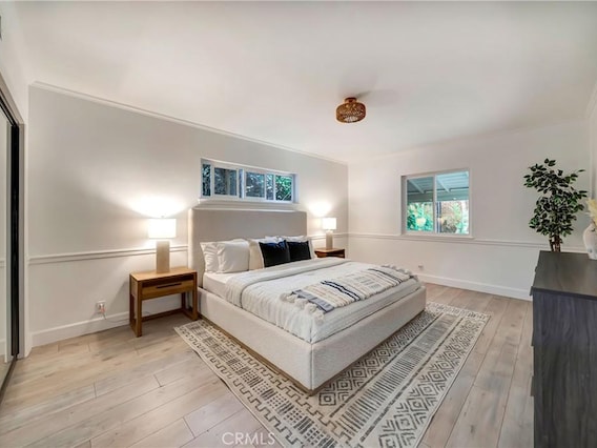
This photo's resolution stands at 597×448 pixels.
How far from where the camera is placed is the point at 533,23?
1.62 metres

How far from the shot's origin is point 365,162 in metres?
5.47

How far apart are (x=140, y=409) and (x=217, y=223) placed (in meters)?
2.24

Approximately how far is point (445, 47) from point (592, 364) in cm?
206

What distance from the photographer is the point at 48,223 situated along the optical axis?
261cm

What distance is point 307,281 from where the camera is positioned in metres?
2.69

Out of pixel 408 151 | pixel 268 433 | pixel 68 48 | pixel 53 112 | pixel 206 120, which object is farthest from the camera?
pixel 408 151

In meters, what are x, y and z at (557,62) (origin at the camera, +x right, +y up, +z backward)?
(2.13, 1.32, -2.02)

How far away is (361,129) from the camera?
367cm

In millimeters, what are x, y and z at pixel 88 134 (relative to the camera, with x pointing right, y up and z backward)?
(-2187, 946, -2807)

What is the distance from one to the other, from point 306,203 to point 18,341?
3926 mm

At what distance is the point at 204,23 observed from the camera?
67.8 inches

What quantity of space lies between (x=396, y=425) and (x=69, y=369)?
2522mm

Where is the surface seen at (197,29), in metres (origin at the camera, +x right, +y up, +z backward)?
(-0.68, 1.31, -1.78)

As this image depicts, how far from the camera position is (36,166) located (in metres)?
2.54

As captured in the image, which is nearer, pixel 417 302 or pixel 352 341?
pixel 352 341

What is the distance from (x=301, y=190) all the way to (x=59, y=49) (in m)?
3.43

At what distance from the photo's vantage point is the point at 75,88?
2634 millimetres

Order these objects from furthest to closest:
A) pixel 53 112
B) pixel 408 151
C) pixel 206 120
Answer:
pixel 408 151 > pixel 206 120 > pixel 53 112

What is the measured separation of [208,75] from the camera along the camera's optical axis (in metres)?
2.31

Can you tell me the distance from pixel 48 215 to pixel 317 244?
12.7ft

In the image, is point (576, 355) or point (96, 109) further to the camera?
point (96, 109)

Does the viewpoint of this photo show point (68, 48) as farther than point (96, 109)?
No
